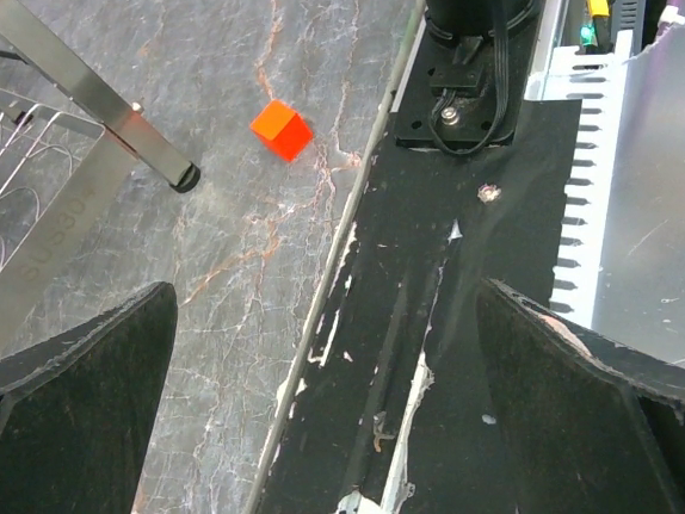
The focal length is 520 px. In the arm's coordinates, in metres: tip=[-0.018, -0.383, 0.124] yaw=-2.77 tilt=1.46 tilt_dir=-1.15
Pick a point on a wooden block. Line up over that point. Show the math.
Wooden block: pixel (282, 129)
Where the gripper would land: (417, 389)
Gap right in the image ≈ -0.063 m
Gap up in the image ≈ 0.160 m
Image right, in the arm's axes = (cos(yaw), sin(yaw)) = (cos(-2.77), sin(-2.77)) = (-0.932, -0.363)
Image up, in the arm's axes = (-sin(yaw), cos(yaw)) = (0.363, -0.932)
Move = gap right × image right + gap up × image up = -0.063 × (-0.932, -0.363) + 0.160 × (0.363, -0.932) = (0.117, -0.126) m
New position = tip + move = (-0.018, -0.383) + (0.117, -0.126) = (0.099, -0.509) m
Distance to move = √(0.117² + (-0.126)²) = 0.172 m
Lined up to begin with (within 0.02 m)? 0.172 ≥ 0.02, so no
